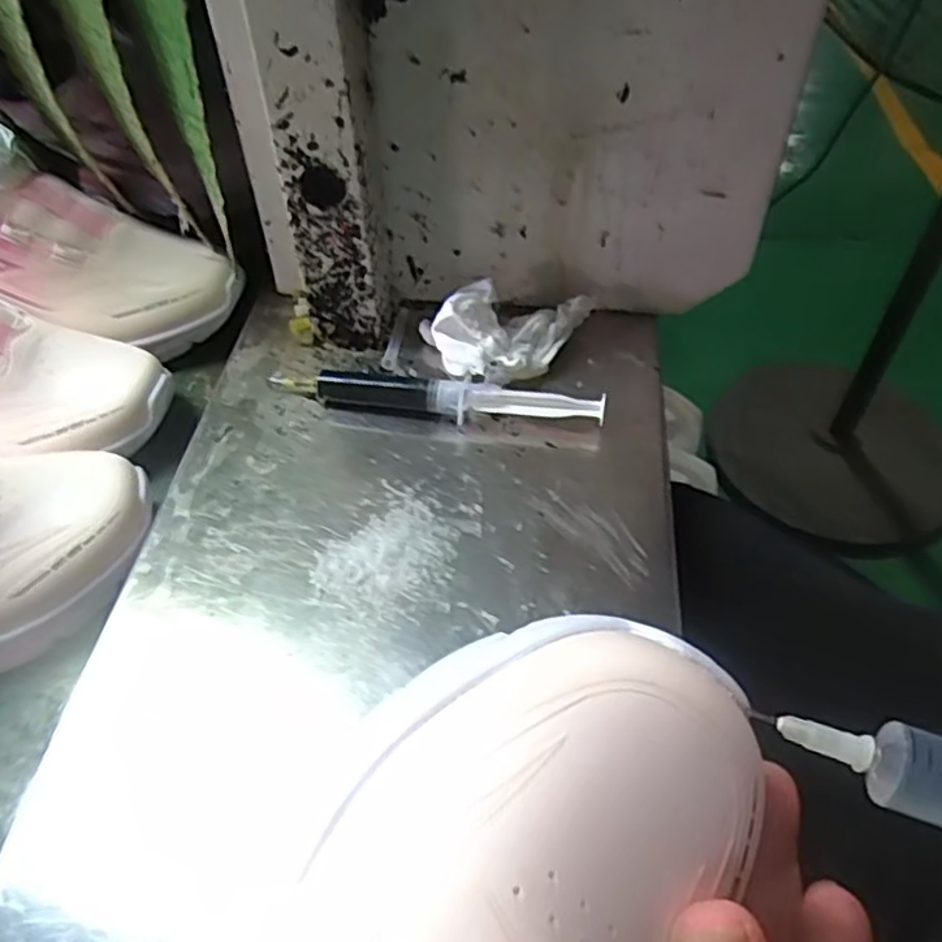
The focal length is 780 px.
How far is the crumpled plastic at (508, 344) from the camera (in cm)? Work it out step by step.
Endpoints: (420, 333), (594, 302)
Actual span ≈ 9.2 cm
Apparent span = √((594 − 420)² + (333 − 302)²) = 177 px
Depth = focal length × actual span ÷ apparent span = 780 × 9.2 ÷ 177 = 40.5 cm
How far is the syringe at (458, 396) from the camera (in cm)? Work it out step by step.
Endpoints: (270, 383), (604, 418)
Actual span ≈ 16.9 cm
Apparent span = √((604 − 270)² + (418 − 383)²) = 336 px
Depth = focal length × actual span ÷ apparent span = 780 × 16.9 ÷ 336 = 39.2 cm
